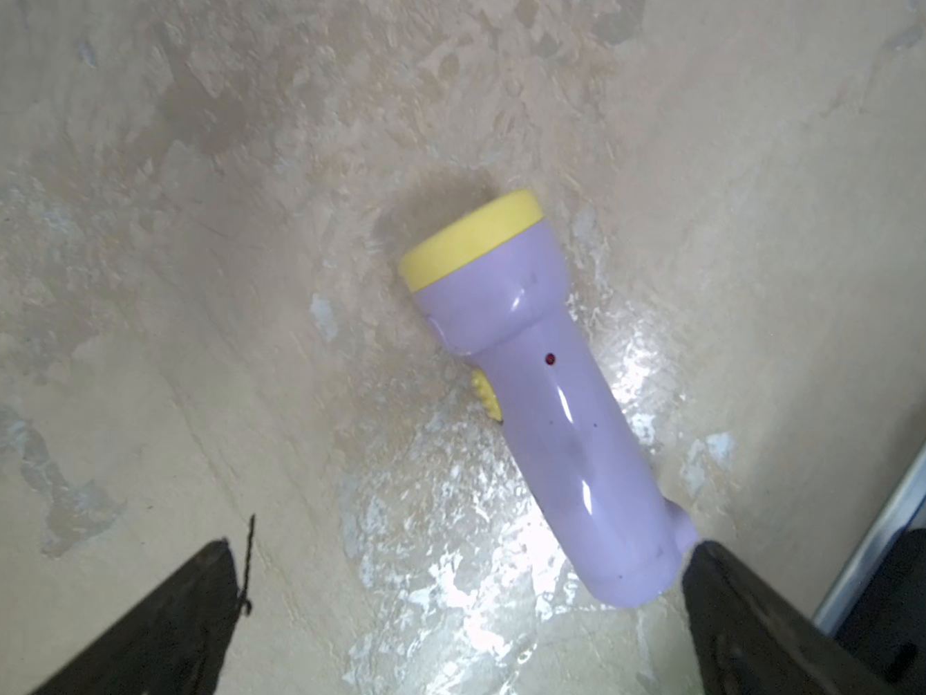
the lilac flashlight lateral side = right
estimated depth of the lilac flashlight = 133 mm
